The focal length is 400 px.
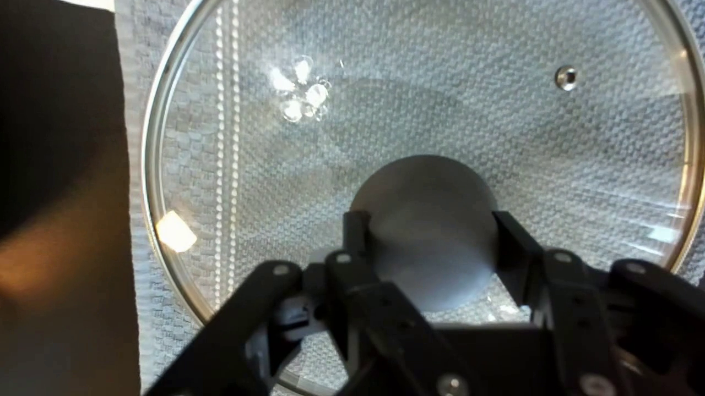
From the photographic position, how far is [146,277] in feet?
0.884

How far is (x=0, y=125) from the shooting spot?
0.247 m

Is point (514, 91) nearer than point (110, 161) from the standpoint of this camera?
Yes

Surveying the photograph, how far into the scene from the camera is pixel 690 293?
4.17 inches

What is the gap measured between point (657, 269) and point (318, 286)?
0.098 metres

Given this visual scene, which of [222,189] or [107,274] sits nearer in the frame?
[222,189]

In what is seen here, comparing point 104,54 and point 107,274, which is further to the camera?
point 107,274

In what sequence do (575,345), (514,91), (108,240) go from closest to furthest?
(575,345), (514,91), (108,240)

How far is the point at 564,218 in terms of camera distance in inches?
9.09

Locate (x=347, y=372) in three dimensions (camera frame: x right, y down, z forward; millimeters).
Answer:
(-2, 47, 110)

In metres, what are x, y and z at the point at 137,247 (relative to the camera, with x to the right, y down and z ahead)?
(-0.141, 0.032, 0.263)

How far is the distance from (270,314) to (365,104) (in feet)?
0.486

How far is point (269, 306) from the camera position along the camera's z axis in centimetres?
10.1

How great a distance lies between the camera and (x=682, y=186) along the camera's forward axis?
0.714ft

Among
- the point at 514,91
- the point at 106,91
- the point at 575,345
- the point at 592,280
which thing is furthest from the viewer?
the point at 106,91

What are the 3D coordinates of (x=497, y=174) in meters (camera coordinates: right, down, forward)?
(0.079, -0.014, 0.226)

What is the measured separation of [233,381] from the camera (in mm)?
79

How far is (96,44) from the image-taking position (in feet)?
0.741

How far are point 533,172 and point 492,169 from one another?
0.022 m

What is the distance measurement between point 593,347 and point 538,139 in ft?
0.525

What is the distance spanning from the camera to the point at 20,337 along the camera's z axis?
0.300 m

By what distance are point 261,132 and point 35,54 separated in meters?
0.137

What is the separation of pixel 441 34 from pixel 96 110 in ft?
0.662
